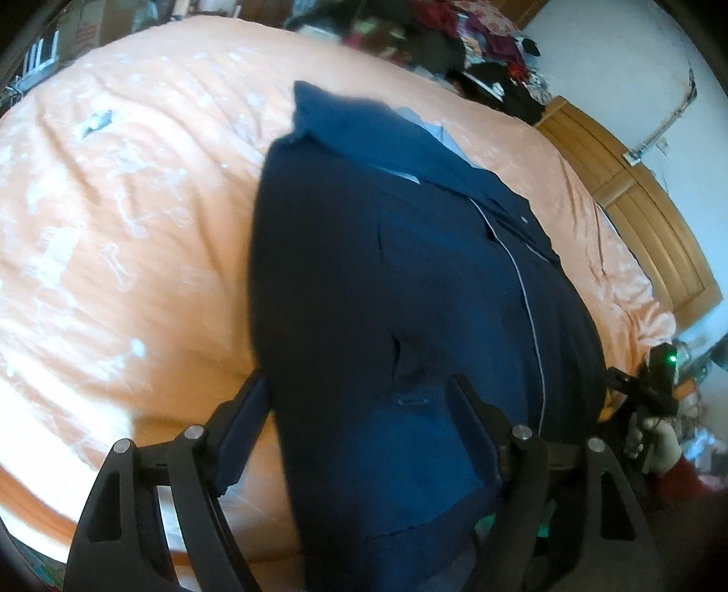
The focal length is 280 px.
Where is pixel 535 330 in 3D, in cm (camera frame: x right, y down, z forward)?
(17.9, 2.7, 25.4)

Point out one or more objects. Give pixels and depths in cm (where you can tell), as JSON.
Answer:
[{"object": "bed", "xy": [113, 228]}, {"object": "navy shirt", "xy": [409, 282], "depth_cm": 19.3}]

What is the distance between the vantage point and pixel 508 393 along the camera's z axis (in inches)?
7.64

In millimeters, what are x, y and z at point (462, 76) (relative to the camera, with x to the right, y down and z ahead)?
(609, -1407, 1239)

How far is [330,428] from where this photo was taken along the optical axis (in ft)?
0.399

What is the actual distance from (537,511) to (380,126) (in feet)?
1.309

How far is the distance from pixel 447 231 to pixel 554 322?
181 mm

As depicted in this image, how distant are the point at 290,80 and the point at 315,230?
396 millimetres

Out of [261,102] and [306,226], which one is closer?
[306,226]

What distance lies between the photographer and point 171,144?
0.165 m

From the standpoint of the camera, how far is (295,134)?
0.239 metres

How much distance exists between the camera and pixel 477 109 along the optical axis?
3.489 feet

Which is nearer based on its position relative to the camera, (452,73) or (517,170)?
(517,170)

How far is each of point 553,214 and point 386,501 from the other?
3.003 ft

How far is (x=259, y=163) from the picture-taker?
7.93 inches

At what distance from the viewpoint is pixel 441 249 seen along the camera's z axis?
232 mm

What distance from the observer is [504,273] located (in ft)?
0.864
